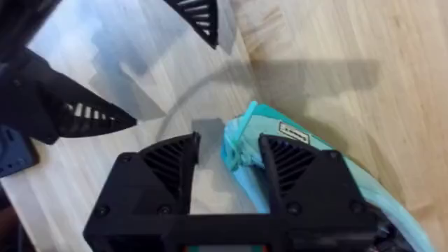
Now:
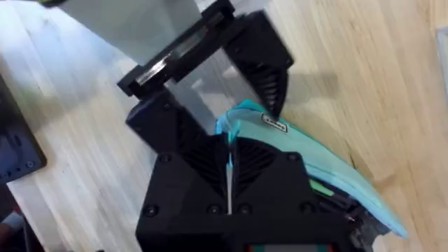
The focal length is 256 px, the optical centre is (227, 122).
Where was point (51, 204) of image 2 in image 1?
[43, 204]
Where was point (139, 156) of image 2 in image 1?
hidden
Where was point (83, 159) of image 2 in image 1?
[77, 160]
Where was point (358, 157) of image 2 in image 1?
[389, 181]
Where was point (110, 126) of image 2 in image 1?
hidden
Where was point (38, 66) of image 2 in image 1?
hidden
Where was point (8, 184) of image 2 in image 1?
[1, 180]
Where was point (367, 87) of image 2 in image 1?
[409, 98]
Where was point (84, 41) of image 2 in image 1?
[80, 29]
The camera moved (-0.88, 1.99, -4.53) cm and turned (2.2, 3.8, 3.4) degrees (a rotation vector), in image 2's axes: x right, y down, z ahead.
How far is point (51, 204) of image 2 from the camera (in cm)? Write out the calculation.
In image 1: (43, 204)
Lens distortion: small
With the camera's turn undone = (43, 204) rotated by (-2.2, -3.8, -3.4) degrees = (19, 232)
Shift in x = 19 - 51 = -32 px
Pixels from centre = 19 - 227 = -208 px
Depth = (focal length * move right - pixels from centre * move ahead) / shift = (256 * (-0.88) - (-208) * (-4.53)) / (-32) = (-225.28 - 942.24) / (-32) = -1167.52 / (-32) = 36.5 cm
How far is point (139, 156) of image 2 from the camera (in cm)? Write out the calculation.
In image 1: hidden, so can't triangulate
Depth by eye: about 34.8 cm
